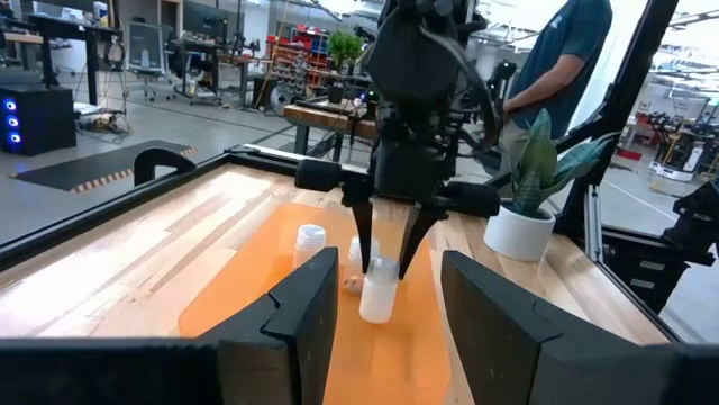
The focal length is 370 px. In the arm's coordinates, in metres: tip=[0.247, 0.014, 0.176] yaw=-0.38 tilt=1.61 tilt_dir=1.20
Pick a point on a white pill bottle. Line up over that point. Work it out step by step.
White pill bottle: at (380, 289)
Where the gripper would land: below the image
Gap right in the image ≈ 0.029 m
Gap up in the image ≈ 0.211 m
Image right, in the arm's axes = (cos(yaw), sin(yaw)) = (cos(-0.38), sin(-0.38)) = (0.929, -0.371)
Image up, in the arm's axes = (-sin(yaw), cos(yaw)) = (0.371, 0.929)
Move = gap right * image right + gap up * image up = 0.029 * (0.929, -0.371) + 0.211 * (0.371, 0.929) = (0.105, 0.185) m
Target = tip + move = (0.247, 0.014) + (0.105, 0.185) = (0.352, 0.199) m
Distance to move = sqrt(0.105^2 + 0.185^2) = 0.213 m
Lined up before moving (within 0.02 m)? 0.213 >= 0.02, so no
